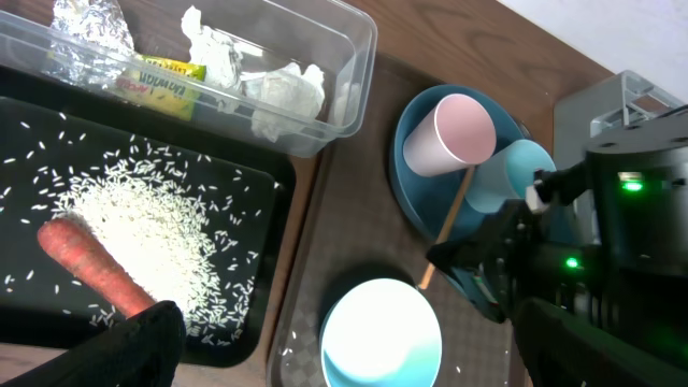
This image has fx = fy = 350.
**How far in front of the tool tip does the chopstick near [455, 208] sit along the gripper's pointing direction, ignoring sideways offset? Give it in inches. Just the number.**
10.3

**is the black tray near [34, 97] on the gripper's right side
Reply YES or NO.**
NO.

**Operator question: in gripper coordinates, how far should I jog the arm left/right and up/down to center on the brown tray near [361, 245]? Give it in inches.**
right: 0.7, down: 5.6

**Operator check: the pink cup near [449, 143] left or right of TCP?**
right

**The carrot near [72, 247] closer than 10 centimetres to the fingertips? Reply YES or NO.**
NO.

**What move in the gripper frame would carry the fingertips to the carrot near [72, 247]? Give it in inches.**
left: 8.1, down: 3.1, forward: 5.7

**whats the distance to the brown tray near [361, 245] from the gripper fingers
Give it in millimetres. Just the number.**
283

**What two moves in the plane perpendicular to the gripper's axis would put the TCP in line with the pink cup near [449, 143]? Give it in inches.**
right: 4.1, down: 1.4

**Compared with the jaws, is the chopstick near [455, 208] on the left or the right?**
right

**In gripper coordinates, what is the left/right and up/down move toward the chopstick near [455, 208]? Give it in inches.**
right: 4.6, down: 4.2

